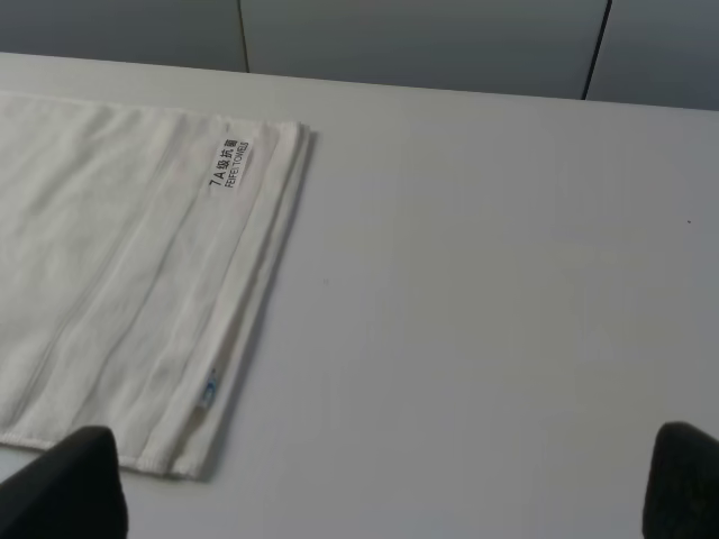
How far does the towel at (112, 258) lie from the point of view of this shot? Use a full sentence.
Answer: The scene depth at the towel at (112, 258) is 49.1 centimeters.
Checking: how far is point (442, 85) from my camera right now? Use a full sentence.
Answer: The photo places point (442, 85) at a depth of 76.8 centimeters.
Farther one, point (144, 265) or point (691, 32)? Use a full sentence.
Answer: For point (144, 265) versus point (691, 32), the deeper object is point (691, 32).
